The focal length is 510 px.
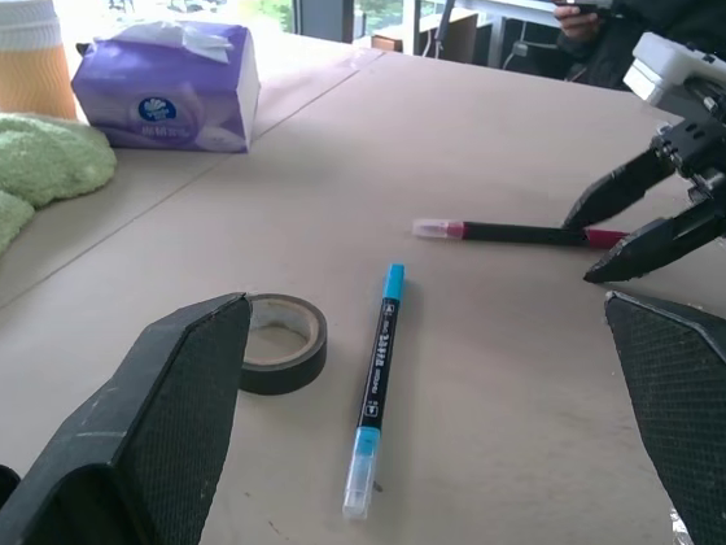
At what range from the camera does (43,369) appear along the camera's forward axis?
227 mm

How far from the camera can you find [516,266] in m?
0.307

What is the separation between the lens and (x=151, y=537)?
62mm

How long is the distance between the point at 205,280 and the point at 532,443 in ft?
0.600

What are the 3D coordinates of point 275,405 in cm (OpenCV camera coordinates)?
(-3.6, 5.6, 21.7)

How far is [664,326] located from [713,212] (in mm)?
222

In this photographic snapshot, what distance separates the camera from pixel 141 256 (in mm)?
297

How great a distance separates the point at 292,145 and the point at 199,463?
1.239 ft

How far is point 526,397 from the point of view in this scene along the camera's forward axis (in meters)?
0.228

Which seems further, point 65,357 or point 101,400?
point 65,357

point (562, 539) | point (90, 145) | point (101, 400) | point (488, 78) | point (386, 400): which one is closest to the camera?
point (101, 400)

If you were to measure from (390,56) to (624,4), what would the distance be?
21.78 inches

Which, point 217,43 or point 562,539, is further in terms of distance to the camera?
point 217,43

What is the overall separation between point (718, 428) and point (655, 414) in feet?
0.051

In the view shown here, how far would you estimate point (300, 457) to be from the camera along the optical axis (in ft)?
0.648

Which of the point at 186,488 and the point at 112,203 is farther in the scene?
the point at 112,203

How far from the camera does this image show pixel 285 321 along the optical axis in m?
0.250

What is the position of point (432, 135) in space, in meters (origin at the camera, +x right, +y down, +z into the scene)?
(0.062, -0.120, 0.457)

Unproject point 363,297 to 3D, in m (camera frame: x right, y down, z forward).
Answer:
(0.001, 0.014, 0.276)

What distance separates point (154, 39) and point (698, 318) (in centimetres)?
41.2

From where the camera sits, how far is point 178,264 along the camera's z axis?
29.2 cm

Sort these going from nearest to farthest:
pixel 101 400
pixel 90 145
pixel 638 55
pixel 101 400, pixel 638 55, pixel 90 145

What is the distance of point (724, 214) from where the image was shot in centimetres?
25.6
